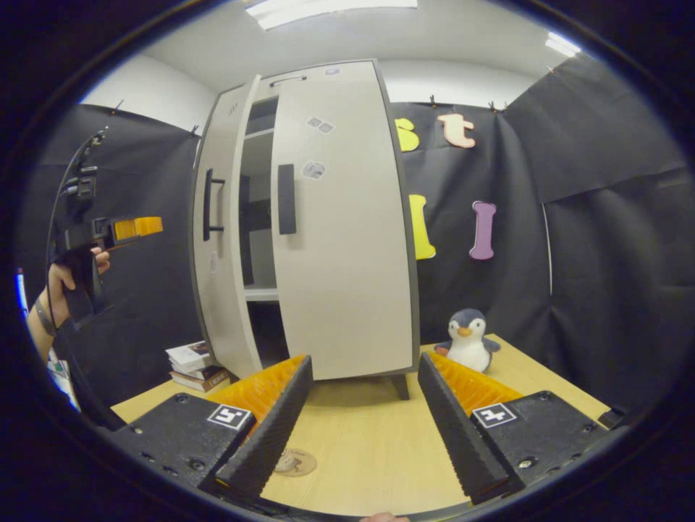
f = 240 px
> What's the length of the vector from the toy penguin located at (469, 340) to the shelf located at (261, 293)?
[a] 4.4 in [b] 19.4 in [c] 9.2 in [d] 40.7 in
[b]
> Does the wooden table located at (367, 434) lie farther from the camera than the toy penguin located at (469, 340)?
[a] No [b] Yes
[a]
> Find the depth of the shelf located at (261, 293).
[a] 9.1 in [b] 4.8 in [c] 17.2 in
[c]
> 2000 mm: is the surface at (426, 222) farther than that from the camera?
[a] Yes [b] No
[b]
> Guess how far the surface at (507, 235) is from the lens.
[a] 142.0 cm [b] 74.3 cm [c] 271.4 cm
[b]
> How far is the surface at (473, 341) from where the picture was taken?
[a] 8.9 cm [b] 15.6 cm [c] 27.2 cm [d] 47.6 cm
[d]
